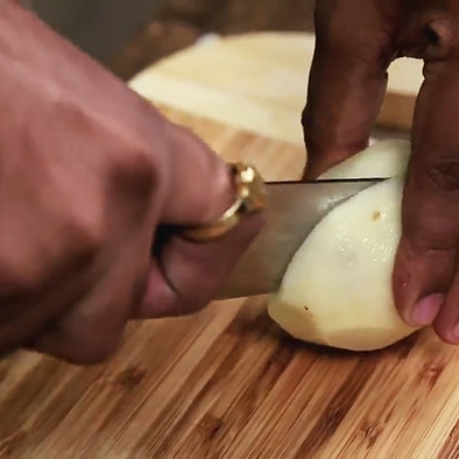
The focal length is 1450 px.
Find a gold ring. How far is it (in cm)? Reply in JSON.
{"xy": [238, 209], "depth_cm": 37.7}
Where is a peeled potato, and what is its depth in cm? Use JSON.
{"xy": [351, 261], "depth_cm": 47.2}
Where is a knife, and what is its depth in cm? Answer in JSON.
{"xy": [286, 232], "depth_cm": 46.0}
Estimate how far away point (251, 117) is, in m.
0.591
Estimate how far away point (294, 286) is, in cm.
47.2
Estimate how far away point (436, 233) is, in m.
0.454
